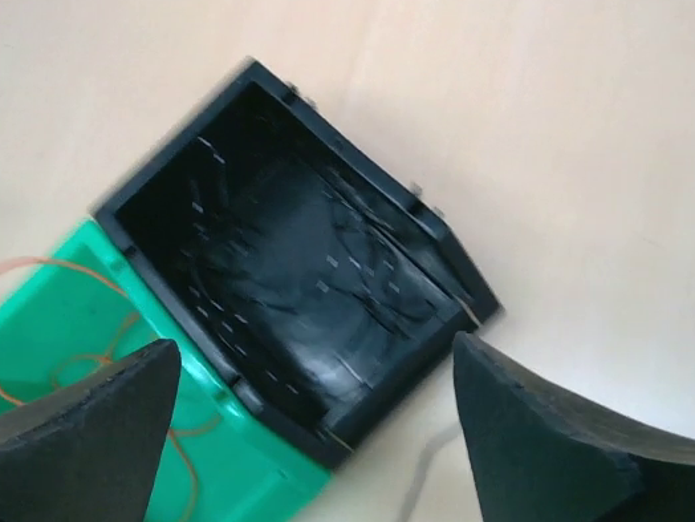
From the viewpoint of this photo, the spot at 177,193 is 28.7 cm away.
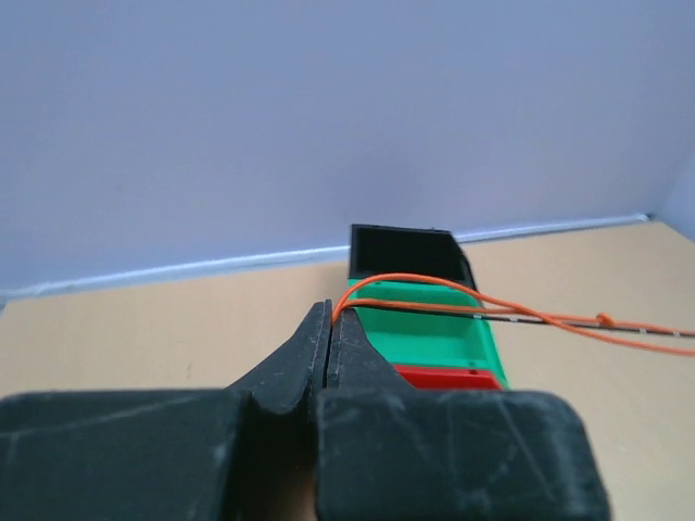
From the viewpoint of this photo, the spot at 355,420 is 3.3 cm away.
